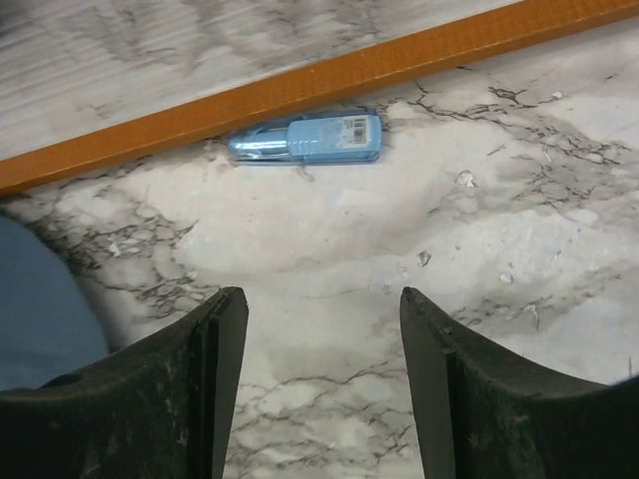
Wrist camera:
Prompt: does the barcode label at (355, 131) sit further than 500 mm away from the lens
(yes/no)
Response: no

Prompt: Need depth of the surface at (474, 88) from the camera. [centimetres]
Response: 21.8 cm or so.

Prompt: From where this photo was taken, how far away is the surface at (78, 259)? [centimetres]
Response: 27.5 cm, roughly.

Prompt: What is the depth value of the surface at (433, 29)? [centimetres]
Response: Roughly 20.8 cm from the viewpoint.

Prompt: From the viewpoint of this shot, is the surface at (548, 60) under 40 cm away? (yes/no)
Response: yes

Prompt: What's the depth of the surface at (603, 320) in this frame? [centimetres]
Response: 19.9 cm.

